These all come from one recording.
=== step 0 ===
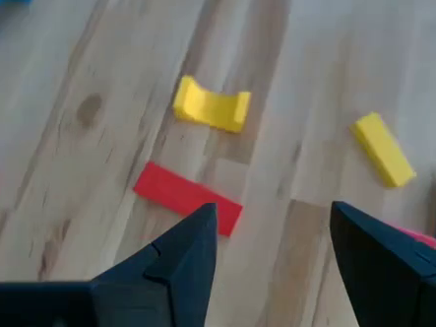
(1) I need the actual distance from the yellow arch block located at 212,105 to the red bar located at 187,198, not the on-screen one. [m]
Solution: 0.090
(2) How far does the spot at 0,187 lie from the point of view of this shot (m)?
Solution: 0.281
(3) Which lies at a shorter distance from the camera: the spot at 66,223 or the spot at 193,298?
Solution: spot at 193,298
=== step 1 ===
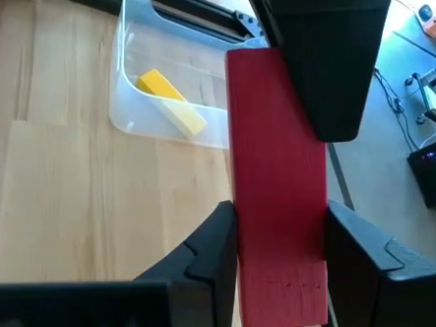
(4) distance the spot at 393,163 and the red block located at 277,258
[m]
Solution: 2.690
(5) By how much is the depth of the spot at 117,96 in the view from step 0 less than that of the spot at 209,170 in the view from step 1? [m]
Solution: 0.090
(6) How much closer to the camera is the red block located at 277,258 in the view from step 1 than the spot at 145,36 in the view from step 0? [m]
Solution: 0.219
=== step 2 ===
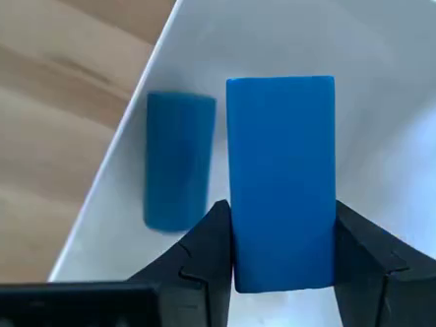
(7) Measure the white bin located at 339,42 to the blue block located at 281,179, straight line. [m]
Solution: 0.128
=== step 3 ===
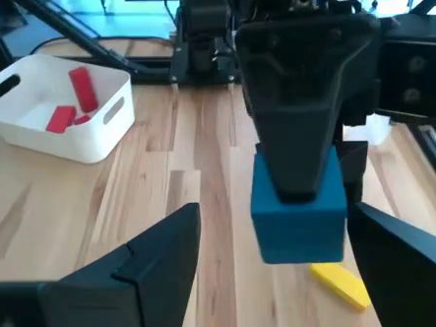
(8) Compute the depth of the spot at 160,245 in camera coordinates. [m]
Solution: 0.076
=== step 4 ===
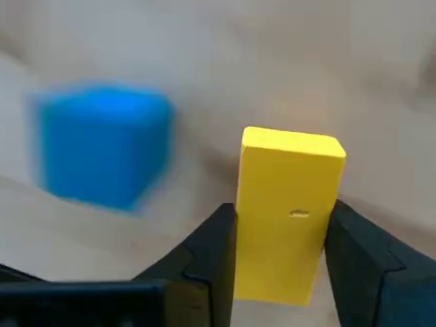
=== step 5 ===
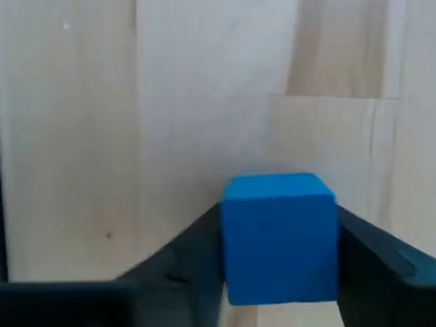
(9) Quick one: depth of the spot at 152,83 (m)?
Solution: 0.108
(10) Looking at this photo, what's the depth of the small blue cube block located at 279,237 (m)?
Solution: 0.078
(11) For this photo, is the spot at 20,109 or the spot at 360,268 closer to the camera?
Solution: spot at 360,268
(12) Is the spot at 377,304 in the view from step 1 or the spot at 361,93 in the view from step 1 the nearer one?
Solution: spot at 377,304 in the view from step 1
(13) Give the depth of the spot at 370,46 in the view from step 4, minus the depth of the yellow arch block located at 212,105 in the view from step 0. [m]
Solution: -0.205
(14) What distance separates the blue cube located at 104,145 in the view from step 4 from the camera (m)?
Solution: 0.093
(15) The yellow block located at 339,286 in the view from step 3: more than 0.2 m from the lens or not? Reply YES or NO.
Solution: YES
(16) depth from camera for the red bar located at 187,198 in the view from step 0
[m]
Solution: 0.274
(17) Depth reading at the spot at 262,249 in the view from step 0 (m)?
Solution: 0.281
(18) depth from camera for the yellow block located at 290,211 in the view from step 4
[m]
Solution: 0.094
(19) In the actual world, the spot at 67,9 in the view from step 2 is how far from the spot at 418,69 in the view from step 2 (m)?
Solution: 0.178
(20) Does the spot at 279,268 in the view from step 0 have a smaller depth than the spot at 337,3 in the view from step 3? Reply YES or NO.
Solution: NO
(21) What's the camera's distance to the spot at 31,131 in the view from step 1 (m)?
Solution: 0.308
